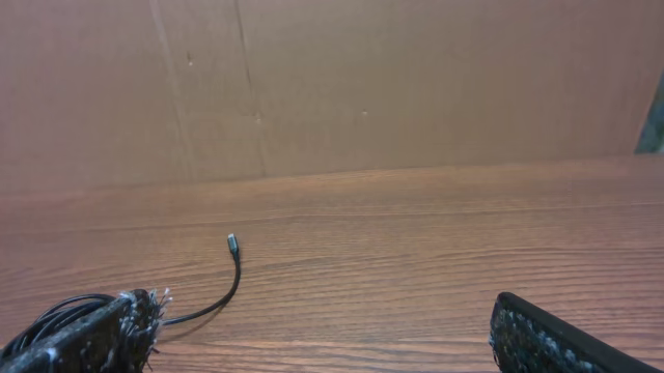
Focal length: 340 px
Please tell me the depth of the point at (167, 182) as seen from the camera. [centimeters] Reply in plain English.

From where the picture was taken, the point at (167, 182) is about 67.6 cm away.

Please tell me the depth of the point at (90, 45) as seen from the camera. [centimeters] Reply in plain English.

From where the picture was taken, the point at (90, 45) is about 56.9 cm away.

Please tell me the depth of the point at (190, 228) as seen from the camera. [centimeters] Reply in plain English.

From where the picture was taken, the point at (190, 228) is about 50.5 cm away.

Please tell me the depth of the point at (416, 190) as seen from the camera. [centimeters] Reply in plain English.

From where the picture was taken, the point at (416, 190) is about 54.4 cm away.

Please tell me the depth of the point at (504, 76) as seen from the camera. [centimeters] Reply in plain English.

From where the picture was taken, the point at (504, 76) is about 55.1 cm away.

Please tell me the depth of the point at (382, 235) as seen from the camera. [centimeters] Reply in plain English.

From where the picture was taken, the point at (382, 235) is about 44.0 cm away.

